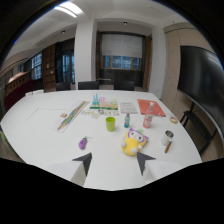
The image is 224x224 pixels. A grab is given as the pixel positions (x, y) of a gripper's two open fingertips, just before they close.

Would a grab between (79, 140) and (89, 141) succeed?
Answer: Yes

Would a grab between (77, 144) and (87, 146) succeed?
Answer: Yes

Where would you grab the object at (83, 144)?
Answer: [[77, 143], [88, 144]]

